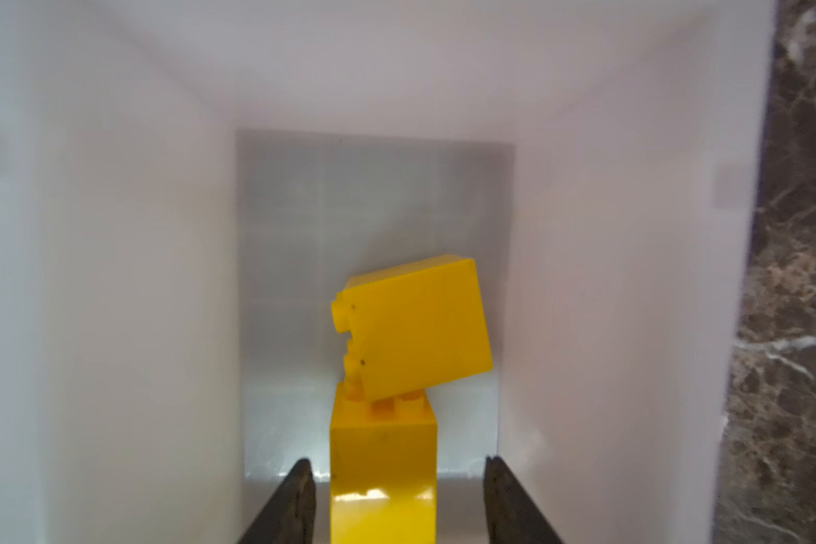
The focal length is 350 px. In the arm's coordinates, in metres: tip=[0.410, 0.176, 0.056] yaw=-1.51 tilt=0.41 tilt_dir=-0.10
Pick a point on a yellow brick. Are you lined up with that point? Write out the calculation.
Yellow brick: pixel (409, 310)
Going straight down, the gripper lands at: (398, 471)
Error right in the image ≈ 0.004 m
Error up in the image ≈ 0.042 m
Image right, in the arm's axes = (cos(yaw), sin(yaw)) = (cos(-1.51), sin(-1.51)) = (0.061, -0.998)
Image up, in the arm's axes = (-sin(yaw), cos(yaw)) = (0.998, 0.061)
Move = error right × image right + error up × image up = 0.004 × (0.061, -0.998) + 0.042 × (0.998, 0.061) = (0.042, -0.001) m
Target = tip + move = (0.410, 0.176) + (0.042, -0.001) = (0.452, 0.175) m
Length of the move = √(0.042² + (-0.001)²) = 0.042 m
Lined up (within 0.02 m)? 0.042 ≥ 0.02, so no
